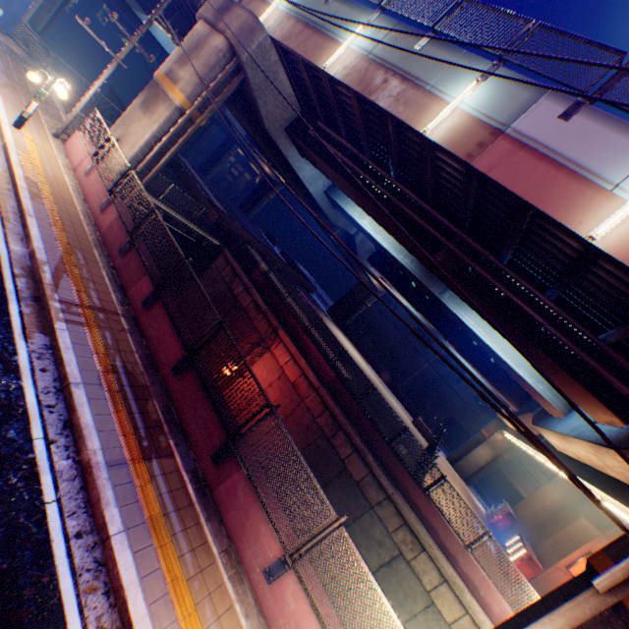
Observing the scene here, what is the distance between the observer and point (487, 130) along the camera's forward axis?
8.27 metres

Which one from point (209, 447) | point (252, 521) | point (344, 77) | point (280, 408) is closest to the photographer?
point (252, 521)

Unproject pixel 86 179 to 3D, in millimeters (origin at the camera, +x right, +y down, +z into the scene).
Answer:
(-8416, -4998, 11633)

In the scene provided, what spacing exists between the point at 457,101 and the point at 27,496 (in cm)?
1238

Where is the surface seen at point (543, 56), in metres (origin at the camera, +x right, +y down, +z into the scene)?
(3.27, -3.68, 4.48)

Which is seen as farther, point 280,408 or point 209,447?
point 280,408

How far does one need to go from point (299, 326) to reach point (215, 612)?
47.5 ft

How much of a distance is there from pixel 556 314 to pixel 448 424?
42009mm

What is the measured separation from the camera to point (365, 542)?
1453 centimetres

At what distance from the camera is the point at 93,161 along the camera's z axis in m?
11.4

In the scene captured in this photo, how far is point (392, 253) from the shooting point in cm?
1795

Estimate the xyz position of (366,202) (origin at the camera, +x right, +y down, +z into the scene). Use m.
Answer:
(2.25, -4.87, 13.73)

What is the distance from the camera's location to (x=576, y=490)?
23.0 m

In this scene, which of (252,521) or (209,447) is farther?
(209,447)

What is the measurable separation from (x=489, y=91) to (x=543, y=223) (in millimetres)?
3863

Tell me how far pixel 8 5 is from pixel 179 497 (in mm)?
26714

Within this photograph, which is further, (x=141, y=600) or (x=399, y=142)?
(x=399, y=142)

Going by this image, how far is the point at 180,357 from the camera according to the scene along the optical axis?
25.2 feet

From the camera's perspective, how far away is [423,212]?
12.1m

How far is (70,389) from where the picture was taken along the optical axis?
5.72 meters

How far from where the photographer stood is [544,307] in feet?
32.0

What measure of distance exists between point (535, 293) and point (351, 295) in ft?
104

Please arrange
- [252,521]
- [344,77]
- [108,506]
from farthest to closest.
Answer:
[344,77], [252,521], [108,506]
